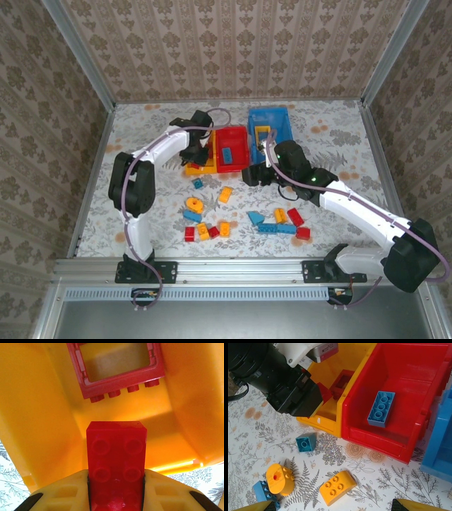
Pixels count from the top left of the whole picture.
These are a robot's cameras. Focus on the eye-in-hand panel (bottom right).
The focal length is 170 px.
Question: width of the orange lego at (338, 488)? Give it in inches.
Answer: ~1.3 in.

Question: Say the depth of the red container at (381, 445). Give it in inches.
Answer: ~10.2 in.

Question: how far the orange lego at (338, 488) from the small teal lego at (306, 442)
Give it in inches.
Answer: ~4.7 in.

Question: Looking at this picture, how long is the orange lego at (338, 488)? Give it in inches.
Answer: ~2.4 in.

